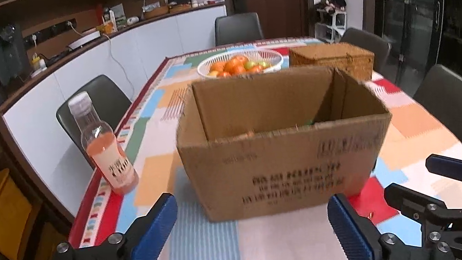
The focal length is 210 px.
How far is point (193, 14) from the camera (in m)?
1.619
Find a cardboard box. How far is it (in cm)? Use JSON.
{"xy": [289, 166], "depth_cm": 21.8}
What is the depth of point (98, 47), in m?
1.027
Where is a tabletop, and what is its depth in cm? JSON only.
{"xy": [203, 252], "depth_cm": 24.8}
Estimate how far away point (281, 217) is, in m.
0.281
